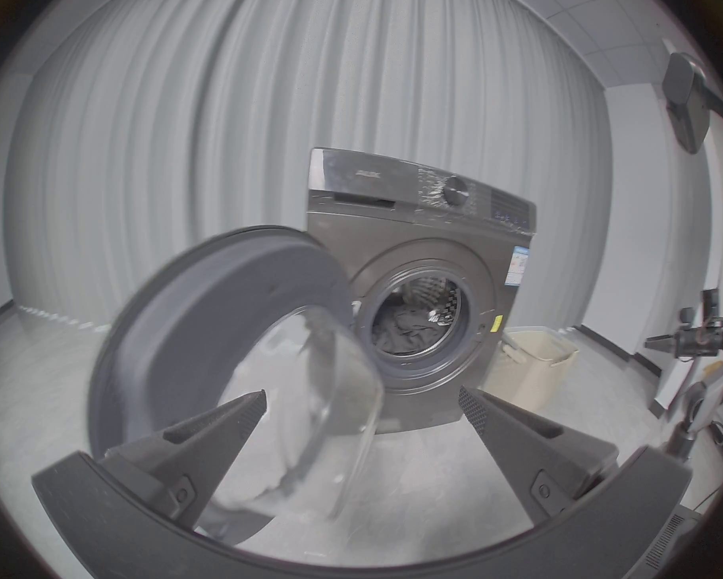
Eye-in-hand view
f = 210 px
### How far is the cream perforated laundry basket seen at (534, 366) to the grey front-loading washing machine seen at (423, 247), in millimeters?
They're about 663 millimeters apart.

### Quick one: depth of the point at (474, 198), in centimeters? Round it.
It's roughly 40 centimeters from the lens.

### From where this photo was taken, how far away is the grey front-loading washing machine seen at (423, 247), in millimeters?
433 millimeters from the camera.

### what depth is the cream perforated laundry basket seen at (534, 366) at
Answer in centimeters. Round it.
Roughly 61 centimeters from the viewpoint.

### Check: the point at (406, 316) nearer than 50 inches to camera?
yes

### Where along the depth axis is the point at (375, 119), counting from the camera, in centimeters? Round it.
The camera is 76 centimeters from the point at (375, 119).

